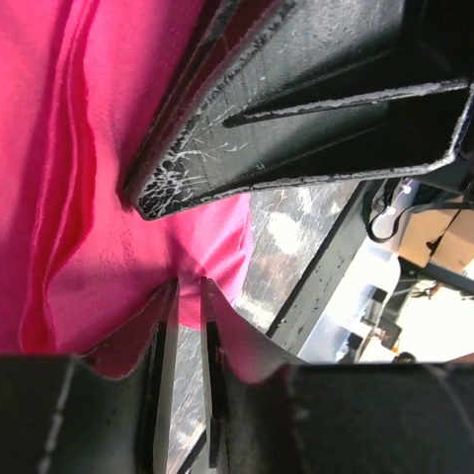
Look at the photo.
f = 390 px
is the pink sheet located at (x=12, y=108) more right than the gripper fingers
nope

